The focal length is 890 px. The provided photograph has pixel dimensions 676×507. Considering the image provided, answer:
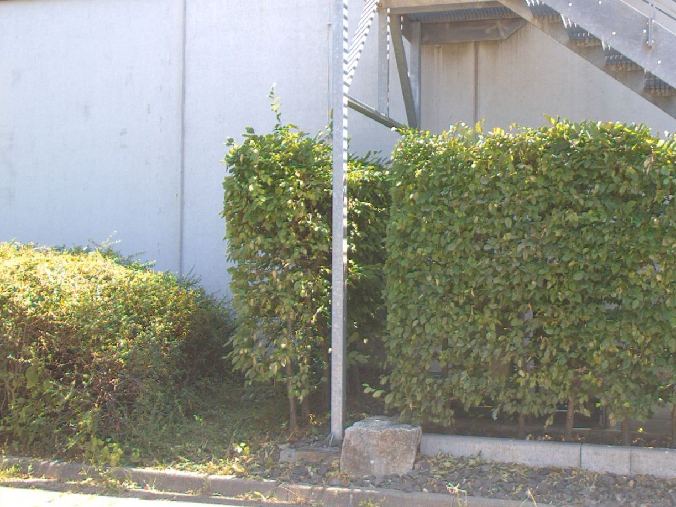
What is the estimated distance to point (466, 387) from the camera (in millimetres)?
5479

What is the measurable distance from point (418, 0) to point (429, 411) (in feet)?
9.74

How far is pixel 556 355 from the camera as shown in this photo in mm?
5555

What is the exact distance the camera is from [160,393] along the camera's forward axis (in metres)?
6.04

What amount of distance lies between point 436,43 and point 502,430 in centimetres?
348

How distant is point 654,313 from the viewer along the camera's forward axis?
509 cm

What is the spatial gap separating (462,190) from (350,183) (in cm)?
80

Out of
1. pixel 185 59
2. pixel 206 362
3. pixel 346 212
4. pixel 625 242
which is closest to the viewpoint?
pixel 625 242

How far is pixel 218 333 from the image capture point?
23.9 ft

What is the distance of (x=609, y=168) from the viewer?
16.8 feet

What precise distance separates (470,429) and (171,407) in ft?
6.83

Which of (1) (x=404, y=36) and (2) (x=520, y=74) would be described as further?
(2) (x=520, y=74)

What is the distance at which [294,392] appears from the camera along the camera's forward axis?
7.06m

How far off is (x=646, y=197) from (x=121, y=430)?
12.1 feet

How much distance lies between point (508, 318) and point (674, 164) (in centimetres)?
137

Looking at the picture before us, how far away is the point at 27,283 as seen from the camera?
20.6ft

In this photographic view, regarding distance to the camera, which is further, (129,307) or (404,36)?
(404,36)

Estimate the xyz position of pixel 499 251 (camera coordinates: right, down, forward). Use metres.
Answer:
(0.99, -0.01, 5.41)

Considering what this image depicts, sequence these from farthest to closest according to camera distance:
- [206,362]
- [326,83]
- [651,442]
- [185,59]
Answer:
[185,59] > [326,83] > [206,362] > [651,442]

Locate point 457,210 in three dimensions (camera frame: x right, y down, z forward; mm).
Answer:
(735, -250, 5464)

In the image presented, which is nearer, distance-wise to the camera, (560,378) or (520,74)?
(560,378)

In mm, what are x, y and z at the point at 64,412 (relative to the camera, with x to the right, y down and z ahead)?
(-1812, 1002, 6095)

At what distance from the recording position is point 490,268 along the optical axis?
5377 millimetres
